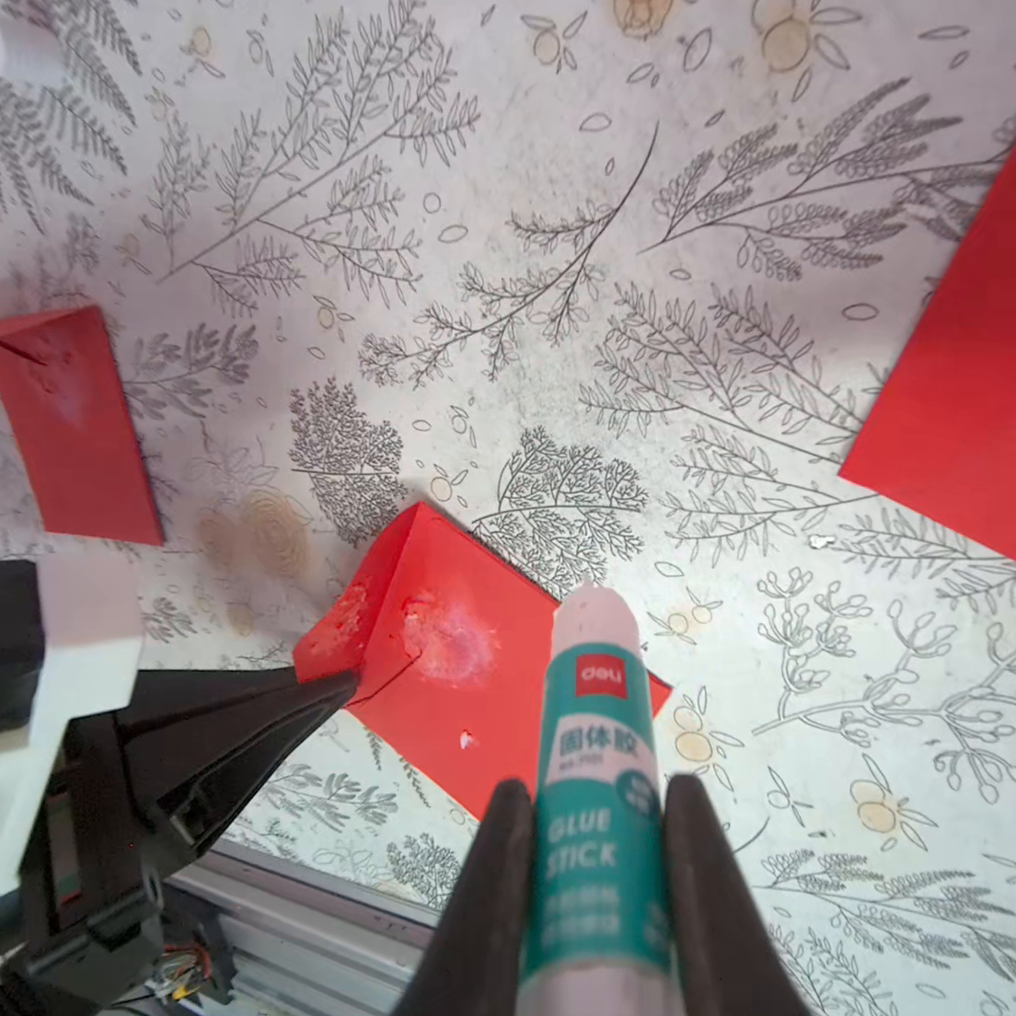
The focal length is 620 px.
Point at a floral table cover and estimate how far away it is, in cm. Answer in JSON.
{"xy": [503, 213], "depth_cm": 19.1}
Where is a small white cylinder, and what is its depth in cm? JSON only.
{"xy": [18, 52], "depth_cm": 24.0}
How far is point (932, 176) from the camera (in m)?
0.14
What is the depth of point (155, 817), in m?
0.20
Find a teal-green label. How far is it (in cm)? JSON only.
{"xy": [601, 870], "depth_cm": 7.4}
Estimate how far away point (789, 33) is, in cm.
14.8
